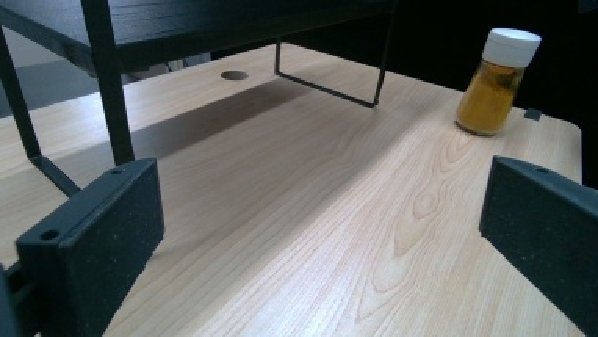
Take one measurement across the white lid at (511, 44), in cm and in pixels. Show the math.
True span ≈ 5.8 cm
Edges: (505, 65), (516, 31)
Span in the image = √((516 - 505)² + (65 - 31)²) = 36 px
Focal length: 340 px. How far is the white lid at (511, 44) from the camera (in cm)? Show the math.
Depth = focal length × true span / span in the image = 340 × 5.8 / 36 = 54.8 cm
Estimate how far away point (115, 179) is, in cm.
7.9
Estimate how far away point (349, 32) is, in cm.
125.2
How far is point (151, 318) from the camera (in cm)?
27.1
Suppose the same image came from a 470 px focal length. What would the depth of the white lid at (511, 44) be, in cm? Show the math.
Depth = focal length × true span / span in the image = 470 × 5.8 / 36 = 75.7 cm
